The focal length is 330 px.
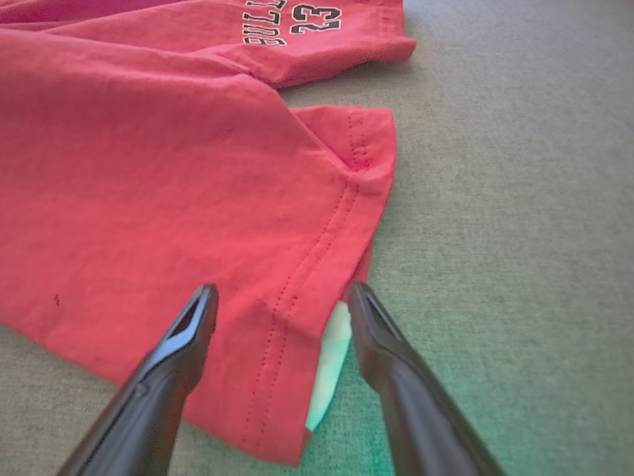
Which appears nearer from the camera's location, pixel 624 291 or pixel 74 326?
pixel 74 326

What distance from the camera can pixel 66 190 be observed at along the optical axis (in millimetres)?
126

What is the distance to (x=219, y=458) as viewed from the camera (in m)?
0.093

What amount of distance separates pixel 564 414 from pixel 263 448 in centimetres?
9.3

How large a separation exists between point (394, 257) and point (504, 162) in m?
0.075

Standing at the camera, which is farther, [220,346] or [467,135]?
[467,135]

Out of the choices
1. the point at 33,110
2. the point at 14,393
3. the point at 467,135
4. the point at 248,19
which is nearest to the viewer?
the point at 14,393

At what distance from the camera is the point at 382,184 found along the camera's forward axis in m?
0.136

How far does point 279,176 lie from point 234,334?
0.218ft

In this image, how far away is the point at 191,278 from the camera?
115 millimetres

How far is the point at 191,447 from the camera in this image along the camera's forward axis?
9.3 centimetres

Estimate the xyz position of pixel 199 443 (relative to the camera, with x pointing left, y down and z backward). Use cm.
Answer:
(3.7, 6.5, -9.4)

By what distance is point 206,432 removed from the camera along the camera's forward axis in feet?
0.308

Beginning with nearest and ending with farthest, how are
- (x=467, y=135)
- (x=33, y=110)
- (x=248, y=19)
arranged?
1. (x=33, y=110)
2. (x=467, y=135)
3. (x=248, y=19)

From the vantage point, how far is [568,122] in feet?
0.584

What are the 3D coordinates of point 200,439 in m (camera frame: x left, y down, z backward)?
(0.037, 0.064, -0.095)

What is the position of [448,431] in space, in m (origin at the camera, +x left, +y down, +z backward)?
(-0.025, 0.036, -0.061)

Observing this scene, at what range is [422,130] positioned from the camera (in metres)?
0.170

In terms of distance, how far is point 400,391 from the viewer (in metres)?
0.072

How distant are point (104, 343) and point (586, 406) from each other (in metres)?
0.158

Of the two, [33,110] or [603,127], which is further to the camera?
[603,127]

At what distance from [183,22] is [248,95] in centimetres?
11.0

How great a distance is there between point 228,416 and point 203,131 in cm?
10.8
